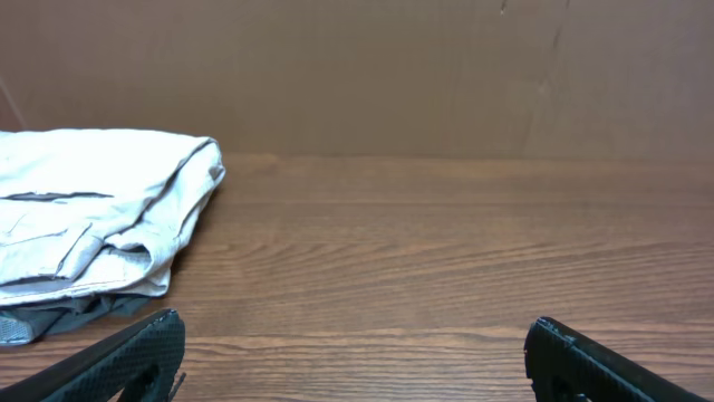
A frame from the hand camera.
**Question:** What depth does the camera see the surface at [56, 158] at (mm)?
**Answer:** 395

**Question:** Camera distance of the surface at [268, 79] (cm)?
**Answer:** 54.9

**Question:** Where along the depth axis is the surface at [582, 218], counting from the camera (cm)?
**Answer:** 47.7

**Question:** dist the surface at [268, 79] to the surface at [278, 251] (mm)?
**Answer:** 292

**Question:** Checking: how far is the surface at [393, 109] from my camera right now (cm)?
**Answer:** 58.8

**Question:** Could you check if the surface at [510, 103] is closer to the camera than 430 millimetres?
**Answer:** no

